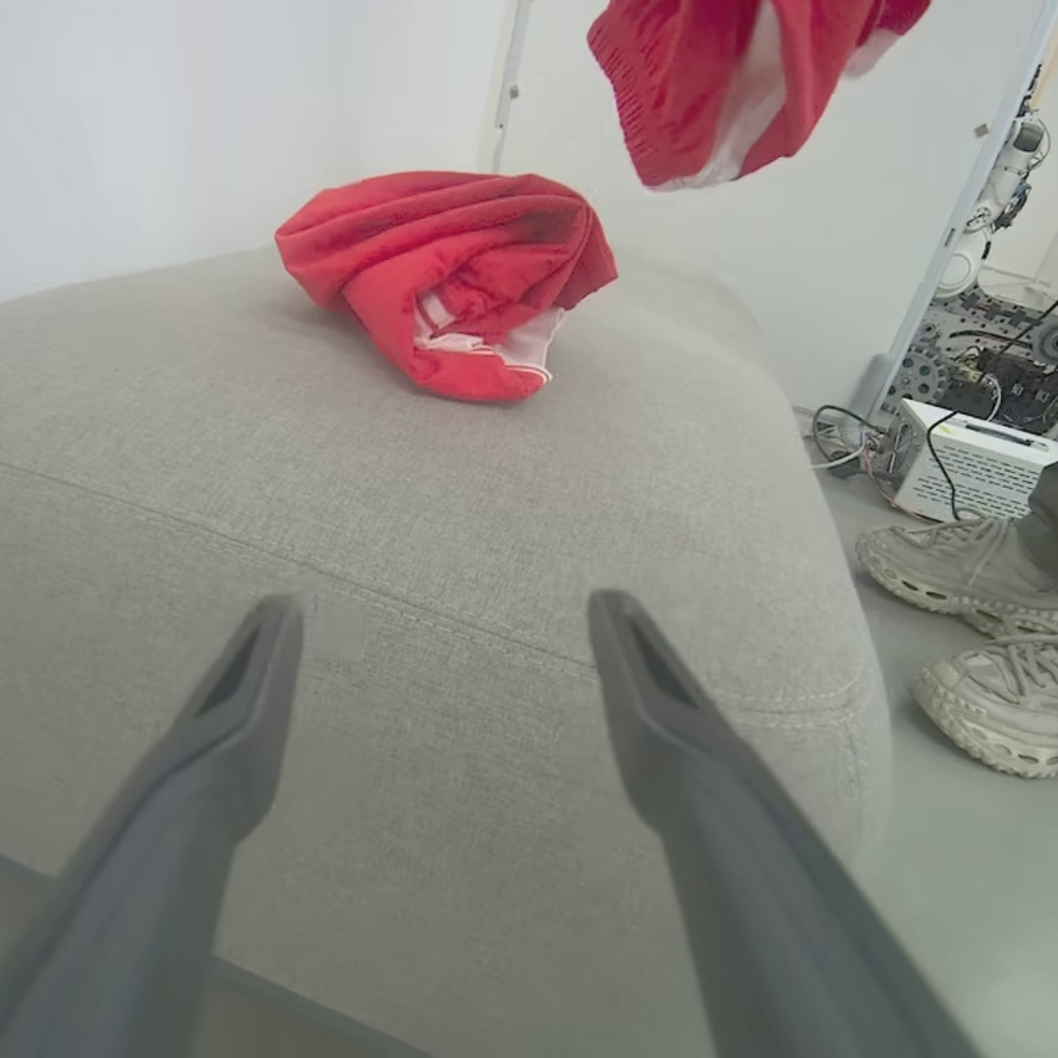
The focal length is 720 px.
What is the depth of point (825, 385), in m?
1.60
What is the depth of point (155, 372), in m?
0.35
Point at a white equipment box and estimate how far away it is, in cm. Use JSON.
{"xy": [994, 457], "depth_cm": 126.9}
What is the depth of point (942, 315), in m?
1.95
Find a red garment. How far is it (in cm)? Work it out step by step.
Location: (459, 254)
Opposite edges: (377, 347), (517, 177)
Span in pixels = √((517 − 377)² + (347 − 177)²) = 220 px
Physical span ≈ 11.8 cm
Depth = focal length × physical span ÷ span in pixels = 720 × 11.8 ÷ 220 = 38.6 cm
